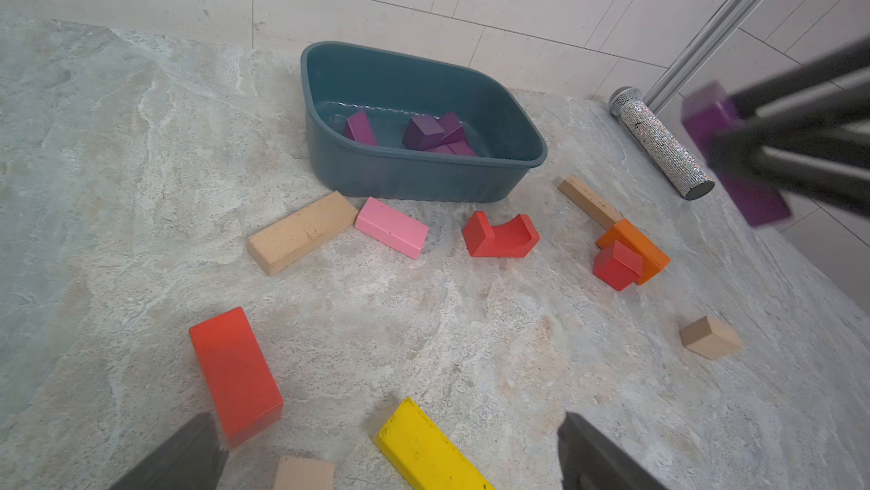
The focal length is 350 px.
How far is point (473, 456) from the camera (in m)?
0.226
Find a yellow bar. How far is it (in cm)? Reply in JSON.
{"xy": [444, 478], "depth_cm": 20.1}
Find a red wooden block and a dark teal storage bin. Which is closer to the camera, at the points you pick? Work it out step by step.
Red wooden block: at (234, 366), depth ≈ 19.8 cm
Dark teal storage bin: at (353, 77), depth ≈ 41.9 cm
Depths: 19.8 < 41.9
Closer to the camera: red wooden block
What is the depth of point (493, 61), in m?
0.594
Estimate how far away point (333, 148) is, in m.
0.304
